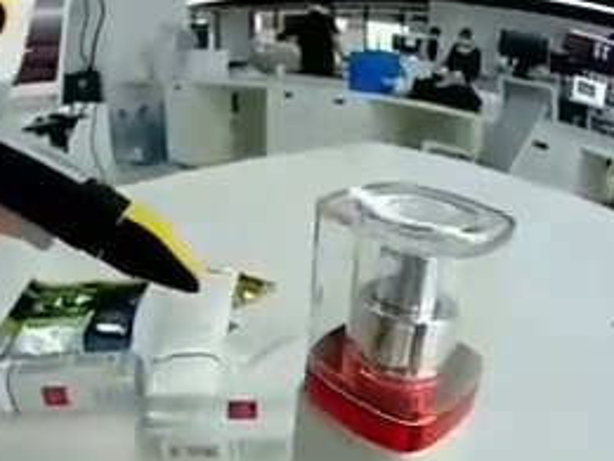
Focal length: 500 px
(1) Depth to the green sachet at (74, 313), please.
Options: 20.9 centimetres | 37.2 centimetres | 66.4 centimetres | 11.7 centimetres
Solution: 37.2 centimetres
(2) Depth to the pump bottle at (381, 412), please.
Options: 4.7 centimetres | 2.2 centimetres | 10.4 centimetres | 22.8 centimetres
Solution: 10.4 centimetres
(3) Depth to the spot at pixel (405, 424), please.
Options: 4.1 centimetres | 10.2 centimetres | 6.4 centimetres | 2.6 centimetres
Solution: 10.2 centimetres
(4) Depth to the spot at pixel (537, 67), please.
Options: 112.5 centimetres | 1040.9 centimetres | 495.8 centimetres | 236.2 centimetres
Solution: 495.8 centimetres
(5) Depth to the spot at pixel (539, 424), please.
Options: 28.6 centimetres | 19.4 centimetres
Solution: 28.6 centimetres
